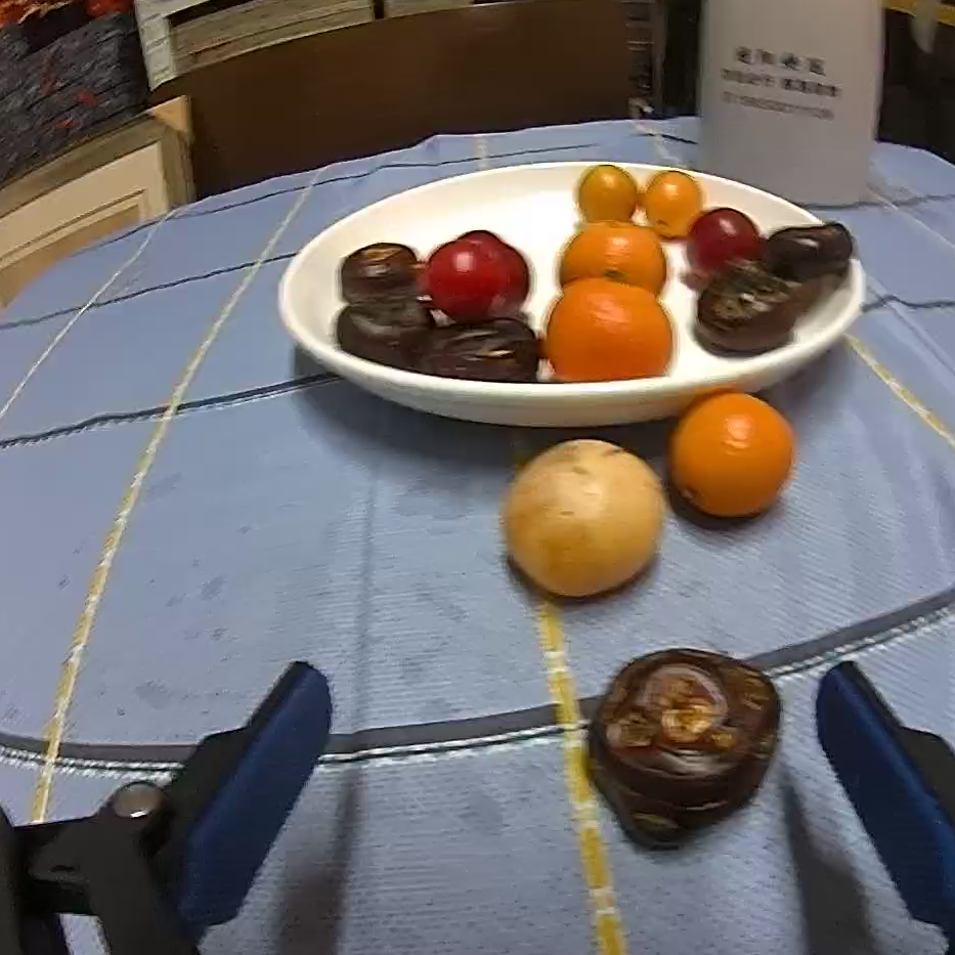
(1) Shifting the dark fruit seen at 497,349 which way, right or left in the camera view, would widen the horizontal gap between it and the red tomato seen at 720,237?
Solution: Left.
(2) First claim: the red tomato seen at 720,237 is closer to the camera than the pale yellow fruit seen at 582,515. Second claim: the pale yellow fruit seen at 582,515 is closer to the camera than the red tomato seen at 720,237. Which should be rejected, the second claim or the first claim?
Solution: The first claim.
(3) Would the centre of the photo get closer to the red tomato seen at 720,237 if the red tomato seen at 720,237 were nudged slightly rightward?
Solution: No.
